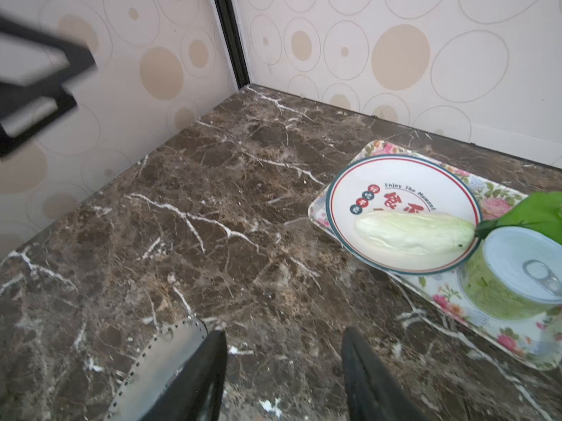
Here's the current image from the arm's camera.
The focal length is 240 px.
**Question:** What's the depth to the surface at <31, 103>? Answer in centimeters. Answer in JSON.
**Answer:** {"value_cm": 14.2}

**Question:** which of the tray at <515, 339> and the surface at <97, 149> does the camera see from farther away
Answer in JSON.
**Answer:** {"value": "surface at <97, 149>"}

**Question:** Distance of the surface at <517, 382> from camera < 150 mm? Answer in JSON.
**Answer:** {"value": false}

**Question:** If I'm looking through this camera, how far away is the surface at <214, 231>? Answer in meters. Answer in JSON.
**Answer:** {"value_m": 0.386}

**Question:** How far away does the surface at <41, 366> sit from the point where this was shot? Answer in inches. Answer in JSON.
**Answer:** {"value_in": 11.9}

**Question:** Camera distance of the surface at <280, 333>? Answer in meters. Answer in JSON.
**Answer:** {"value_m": 0.282}

